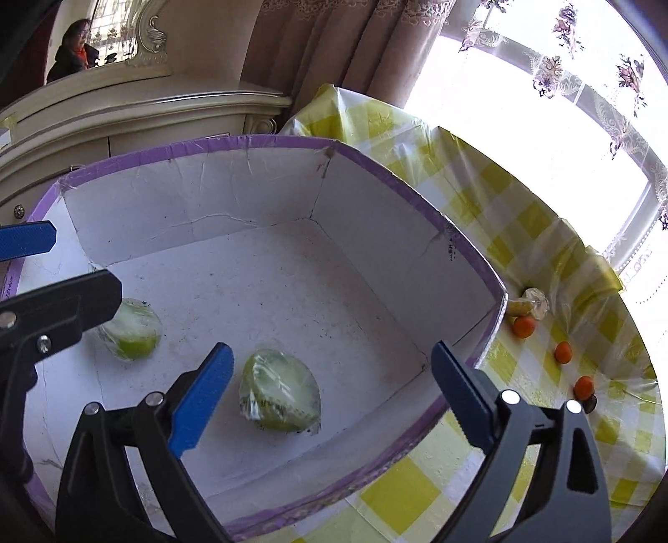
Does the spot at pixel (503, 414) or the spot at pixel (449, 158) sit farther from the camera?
The spot at pixel (449, 158).
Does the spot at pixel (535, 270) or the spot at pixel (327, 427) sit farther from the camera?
The spot at pixel (535, 270).
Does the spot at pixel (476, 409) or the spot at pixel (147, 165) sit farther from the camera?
The spot at pixel (147, 165).
